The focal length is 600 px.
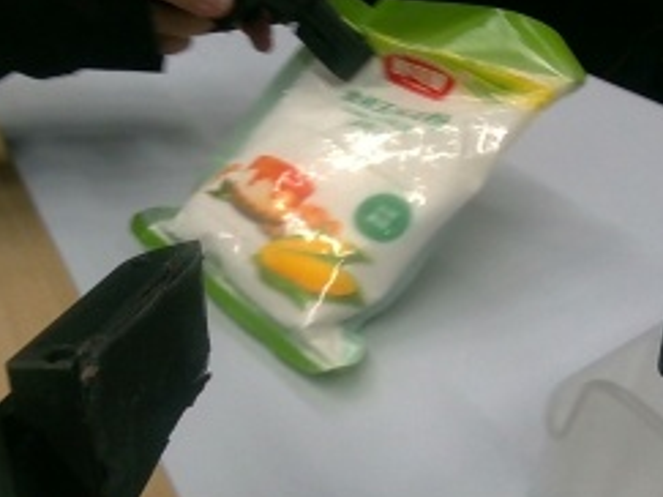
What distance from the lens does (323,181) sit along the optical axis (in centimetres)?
29.0

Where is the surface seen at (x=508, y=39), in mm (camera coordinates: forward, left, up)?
(287, -88, 103)

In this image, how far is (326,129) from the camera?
305 millimetres

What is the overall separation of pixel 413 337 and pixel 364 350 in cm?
2.8

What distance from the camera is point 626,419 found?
139 mm

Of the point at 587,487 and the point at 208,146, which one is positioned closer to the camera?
the point at 587,487

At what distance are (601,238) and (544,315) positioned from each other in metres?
0.088

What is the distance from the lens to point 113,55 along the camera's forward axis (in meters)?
0.350

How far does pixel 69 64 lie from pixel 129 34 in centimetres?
4.1

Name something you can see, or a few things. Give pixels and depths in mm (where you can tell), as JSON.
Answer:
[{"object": "bag", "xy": [358, 184], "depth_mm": 284}, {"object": "clear plastic container", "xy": [623, 465]}]

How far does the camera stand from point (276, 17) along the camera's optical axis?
1.001ft

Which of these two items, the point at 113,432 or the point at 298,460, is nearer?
the point at 113,432

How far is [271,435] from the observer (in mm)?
237

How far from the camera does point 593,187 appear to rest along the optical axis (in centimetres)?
40.0

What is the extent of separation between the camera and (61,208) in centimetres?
36.4

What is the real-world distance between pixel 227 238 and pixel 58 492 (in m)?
0.223

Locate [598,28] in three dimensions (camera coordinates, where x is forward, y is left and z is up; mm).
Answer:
(1847, -861, 708)

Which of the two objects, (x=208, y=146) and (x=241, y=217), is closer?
(x=241, y=217)
